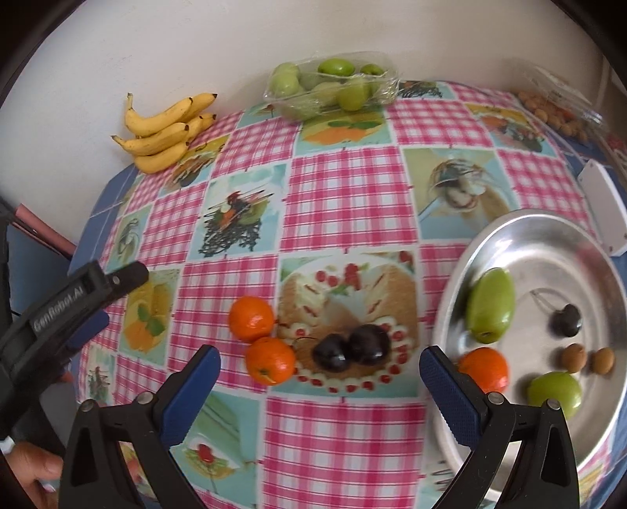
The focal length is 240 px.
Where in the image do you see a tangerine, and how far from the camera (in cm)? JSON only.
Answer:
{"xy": [486, 368], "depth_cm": 11.4}

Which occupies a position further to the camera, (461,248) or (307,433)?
(461,248)

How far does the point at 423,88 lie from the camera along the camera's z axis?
271 millimetres

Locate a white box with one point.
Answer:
(601, 205)

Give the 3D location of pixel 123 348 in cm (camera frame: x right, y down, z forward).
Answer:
(-26.6, 10.0, 23.9)

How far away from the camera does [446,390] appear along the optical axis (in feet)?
0.256

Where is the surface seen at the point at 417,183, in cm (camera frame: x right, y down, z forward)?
(9.7, -9.0, 21.0)

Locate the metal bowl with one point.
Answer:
(548, 230)

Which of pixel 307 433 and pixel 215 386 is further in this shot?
pixel 215 386

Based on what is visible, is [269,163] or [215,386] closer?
[215,386]

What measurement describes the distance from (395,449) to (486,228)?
6.93 inches

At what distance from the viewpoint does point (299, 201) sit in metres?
0.238

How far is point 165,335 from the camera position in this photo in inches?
8.87

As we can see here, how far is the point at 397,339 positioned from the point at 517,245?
0.437 ft

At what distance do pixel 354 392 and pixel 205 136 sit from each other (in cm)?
48.1

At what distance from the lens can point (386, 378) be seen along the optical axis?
16.0cm

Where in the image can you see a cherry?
(566, 319)

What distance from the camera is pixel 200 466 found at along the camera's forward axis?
159mm

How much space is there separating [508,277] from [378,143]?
19.8cm

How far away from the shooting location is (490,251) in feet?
0.490

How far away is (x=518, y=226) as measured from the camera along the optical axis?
141 millimetres
